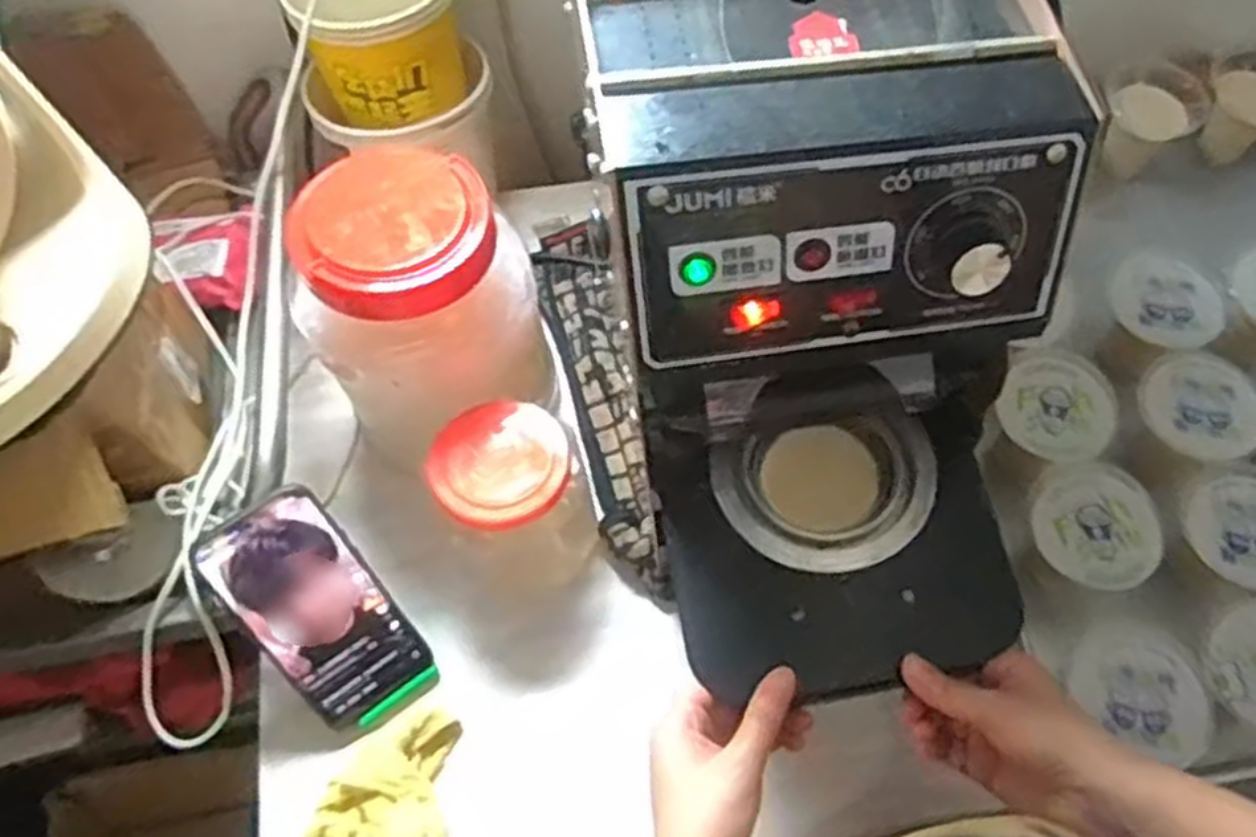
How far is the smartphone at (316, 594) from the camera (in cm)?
61.8
